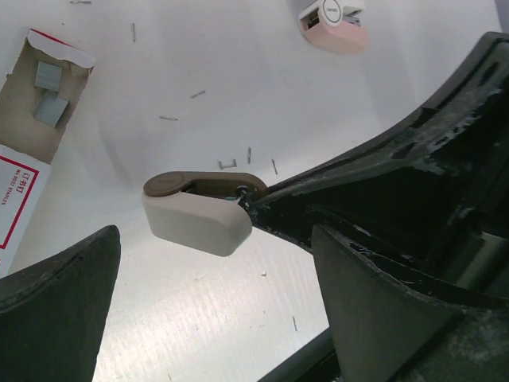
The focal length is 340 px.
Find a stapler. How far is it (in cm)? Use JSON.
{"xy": [328, 21], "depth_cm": 27.9}
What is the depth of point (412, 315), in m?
0.07
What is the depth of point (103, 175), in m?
0.21
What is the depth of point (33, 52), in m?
0.19
